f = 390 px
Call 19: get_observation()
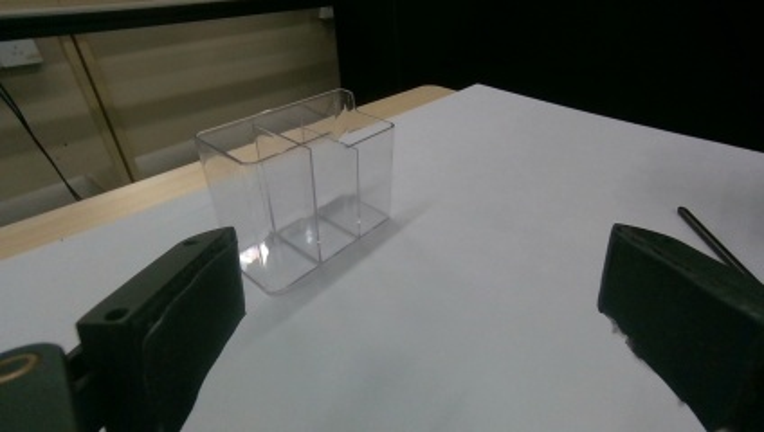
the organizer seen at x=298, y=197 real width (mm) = 131
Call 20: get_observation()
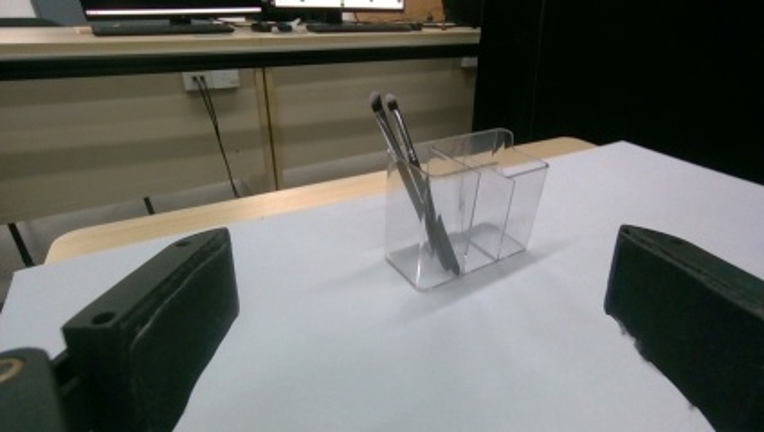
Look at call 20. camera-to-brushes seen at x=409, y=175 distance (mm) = 279
